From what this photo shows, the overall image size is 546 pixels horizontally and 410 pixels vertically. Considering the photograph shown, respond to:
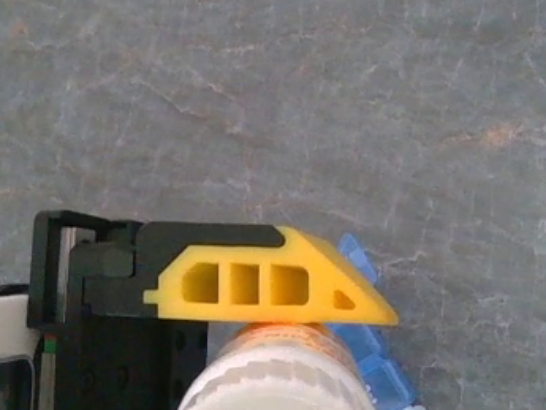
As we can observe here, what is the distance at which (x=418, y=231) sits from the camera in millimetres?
339

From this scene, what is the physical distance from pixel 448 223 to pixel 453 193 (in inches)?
0.64

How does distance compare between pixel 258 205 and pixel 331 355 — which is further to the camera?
pixel 258 205

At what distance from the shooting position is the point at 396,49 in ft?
1.182

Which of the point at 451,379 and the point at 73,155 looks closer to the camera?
the point at 451,379

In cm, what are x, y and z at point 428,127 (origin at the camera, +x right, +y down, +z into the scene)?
(8.5, -4.2, 34.5)

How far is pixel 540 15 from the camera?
32.8cm

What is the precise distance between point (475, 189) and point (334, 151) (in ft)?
0.275

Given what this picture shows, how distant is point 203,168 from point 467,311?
18.7cm

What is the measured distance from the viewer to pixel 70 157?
0.460 metres

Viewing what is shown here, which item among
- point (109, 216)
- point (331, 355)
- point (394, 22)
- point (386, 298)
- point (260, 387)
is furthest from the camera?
point (109, 216)

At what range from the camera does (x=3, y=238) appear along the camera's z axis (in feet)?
1.573

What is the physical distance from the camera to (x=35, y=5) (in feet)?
1.635

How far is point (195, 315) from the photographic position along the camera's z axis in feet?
0.521

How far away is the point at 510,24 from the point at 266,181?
160 mm

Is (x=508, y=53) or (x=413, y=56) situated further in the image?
(x=413, y=56)

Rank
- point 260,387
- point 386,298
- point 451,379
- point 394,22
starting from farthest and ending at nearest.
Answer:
point 394,22
point 386,298
point 451,379
point 260,387

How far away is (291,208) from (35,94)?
24.2cm

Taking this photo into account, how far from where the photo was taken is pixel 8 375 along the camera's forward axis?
0.128 metres

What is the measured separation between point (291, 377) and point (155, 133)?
345 millimetres

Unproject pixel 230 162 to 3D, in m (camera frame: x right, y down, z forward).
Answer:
(-0.027, -0.027, 0.398)

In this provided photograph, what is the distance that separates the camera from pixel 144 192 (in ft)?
1.392

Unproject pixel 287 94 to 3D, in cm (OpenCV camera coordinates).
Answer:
(0.9, -6.7, 38.7)
